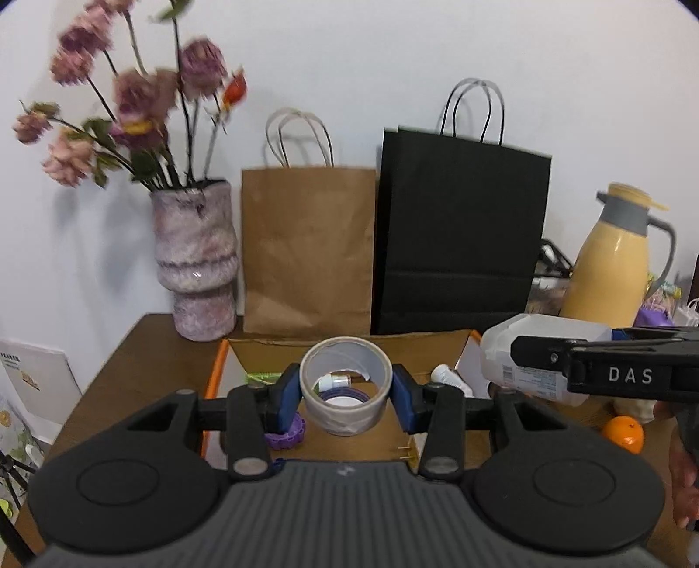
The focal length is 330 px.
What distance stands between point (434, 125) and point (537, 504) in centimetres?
54.2

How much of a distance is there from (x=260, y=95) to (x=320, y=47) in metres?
0.125

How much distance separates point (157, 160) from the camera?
0.352 meters

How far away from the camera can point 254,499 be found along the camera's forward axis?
0.160 ft

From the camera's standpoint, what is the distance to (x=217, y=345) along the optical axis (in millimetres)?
479

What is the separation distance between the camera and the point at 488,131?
1.574 feet

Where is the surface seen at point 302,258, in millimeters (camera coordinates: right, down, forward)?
(-68, -48, 482)

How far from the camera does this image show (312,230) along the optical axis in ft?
1.539

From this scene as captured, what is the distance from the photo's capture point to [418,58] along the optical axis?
422mm

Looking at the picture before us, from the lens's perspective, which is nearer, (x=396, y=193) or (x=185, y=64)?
(x=185, y=64)

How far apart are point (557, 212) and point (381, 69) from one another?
0.437 meters

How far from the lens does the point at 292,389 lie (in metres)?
0.125

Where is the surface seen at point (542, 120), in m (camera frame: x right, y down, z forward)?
(0.366, -0.321, 0.470)

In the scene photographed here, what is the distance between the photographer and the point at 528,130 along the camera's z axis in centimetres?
47.9

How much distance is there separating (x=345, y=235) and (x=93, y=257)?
52.2 cm

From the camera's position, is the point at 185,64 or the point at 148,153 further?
the point at 148,153

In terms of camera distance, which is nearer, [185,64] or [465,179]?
[185,64]

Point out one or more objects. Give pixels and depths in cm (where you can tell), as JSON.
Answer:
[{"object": "small white bottle", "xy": [446, 376]}, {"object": "orange-rimmed open cardboard box", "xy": [420, 343], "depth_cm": 42.0}, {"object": "purple ring", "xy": [293, 437]}, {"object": "brown wooden table", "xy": [144, 350], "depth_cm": 44.5}]
